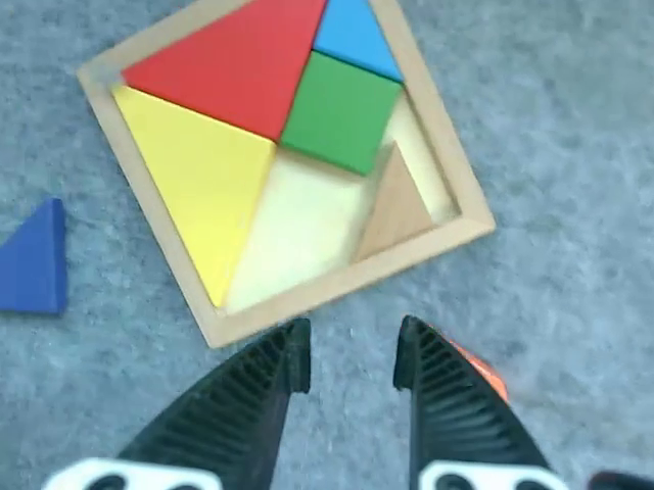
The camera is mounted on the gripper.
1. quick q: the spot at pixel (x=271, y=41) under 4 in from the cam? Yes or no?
No.
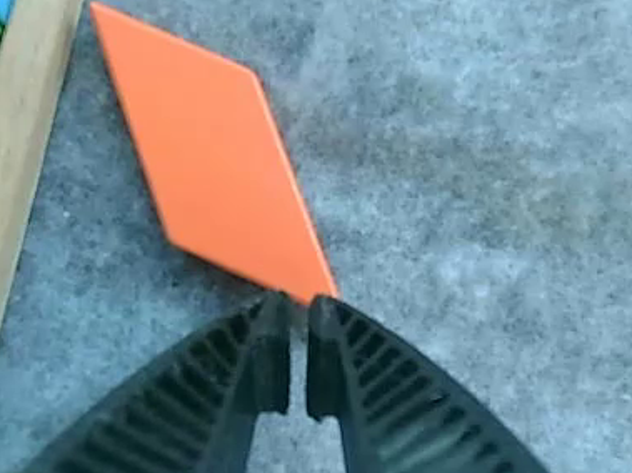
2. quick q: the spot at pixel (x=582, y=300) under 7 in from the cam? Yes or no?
Yes.
